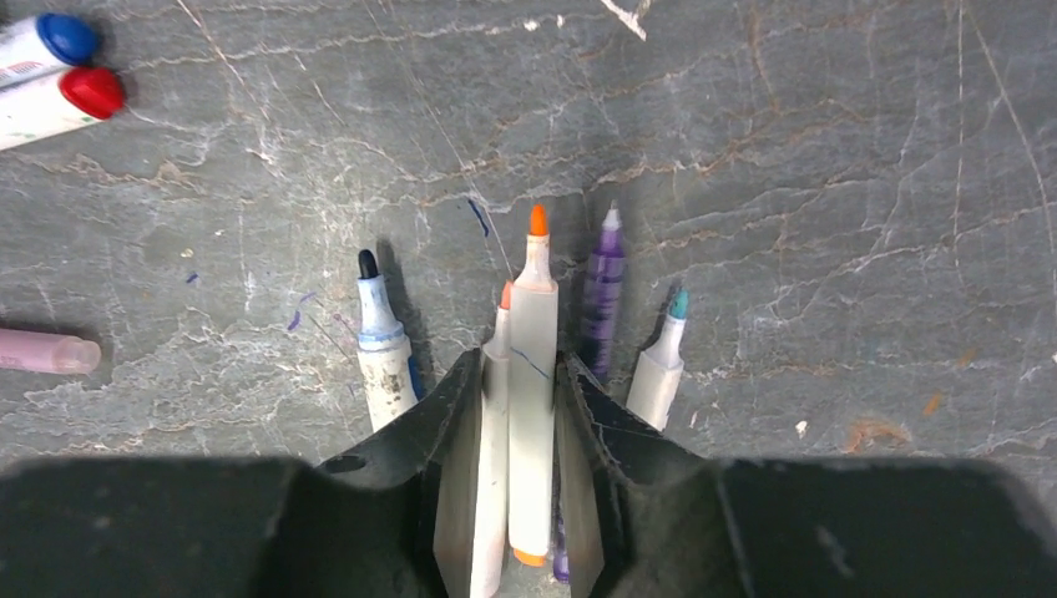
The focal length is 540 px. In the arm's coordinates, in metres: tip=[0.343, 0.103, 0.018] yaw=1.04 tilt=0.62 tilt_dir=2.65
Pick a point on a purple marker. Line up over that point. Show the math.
Purple marker: pixel (603, 294)
Where the gripper would land: (520, 361)
Offset right in the picture ~ 0.022 m
Offset up in the picture ~ 0.019 m
Picture right, in the arm's axes = (cos(yaw), sin(yaw)) = (cos(1.04), sin(1.04)) = (0.506, 0.862)
Picture up, in the arm's axes = (-sin(yaw), cos(yaw)) = (-0.862, 0.506)
Move = offset right * picture right + offset up * picture up = 0.022 * (0.506, 0.862) + 0.019 * (-0.862, 0.506) = (-0.005, 0.029) m
Target = tip + move = (0.343, 0.103) + (-0.005, 0.029) = (0.338, 0.132) m
Length of the move = sqrt((-0.005)**2 + 0.029**2) = 0.029 m
Lined up before the move (within 0.02 m)? 0.029 >= 0.02, so no
